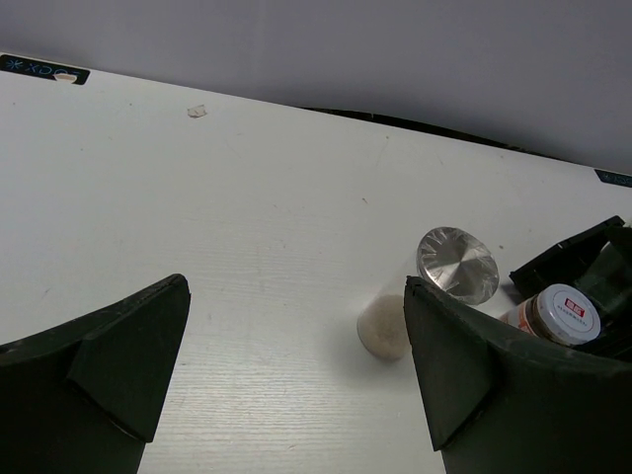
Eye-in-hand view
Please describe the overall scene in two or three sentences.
Two black gripper fingers extend over a pale, mostly bare tabletop that meets a grey surface at the back. To the right stands an object with a shiny metallic top, with a pale rounded shape beside it. Further right, a dark container holds a jar and other items that are harder to make out.
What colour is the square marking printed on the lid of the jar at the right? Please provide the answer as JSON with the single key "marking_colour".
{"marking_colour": "red"}
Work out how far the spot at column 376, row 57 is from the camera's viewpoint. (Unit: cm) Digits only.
57.8
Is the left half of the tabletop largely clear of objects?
Yes, the left half of the tabletop is largely clear.
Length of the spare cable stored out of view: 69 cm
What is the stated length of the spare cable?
69 cm
